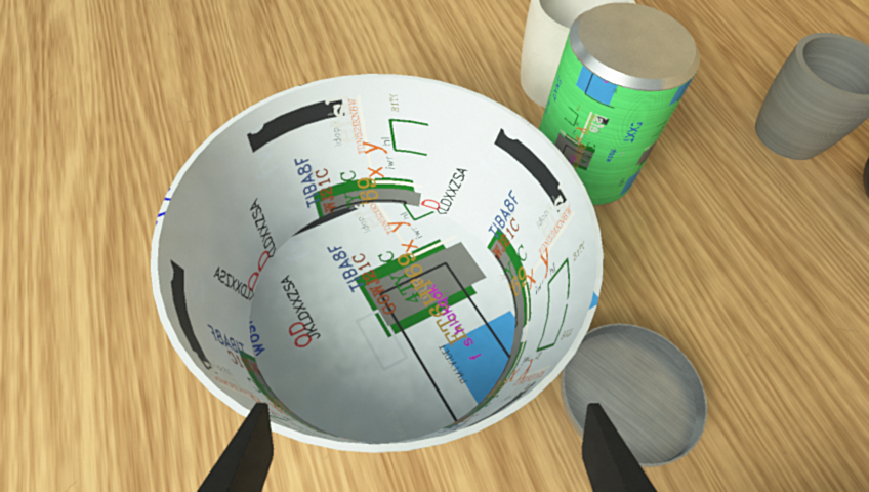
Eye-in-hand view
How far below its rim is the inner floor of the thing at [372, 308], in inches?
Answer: 3
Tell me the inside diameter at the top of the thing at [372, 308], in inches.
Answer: 8
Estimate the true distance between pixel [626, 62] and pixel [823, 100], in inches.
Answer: 7
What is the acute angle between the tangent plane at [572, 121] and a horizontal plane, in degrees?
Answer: 90
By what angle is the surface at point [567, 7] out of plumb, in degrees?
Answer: 2
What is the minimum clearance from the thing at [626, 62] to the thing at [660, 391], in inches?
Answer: 4
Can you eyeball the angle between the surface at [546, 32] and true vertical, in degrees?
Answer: 1
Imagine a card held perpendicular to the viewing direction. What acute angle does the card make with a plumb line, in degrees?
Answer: 57
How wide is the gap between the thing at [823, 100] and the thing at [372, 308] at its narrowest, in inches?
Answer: 8
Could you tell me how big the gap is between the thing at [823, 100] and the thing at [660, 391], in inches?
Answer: 8
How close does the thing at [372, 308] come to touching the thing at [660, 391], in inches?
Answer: 1
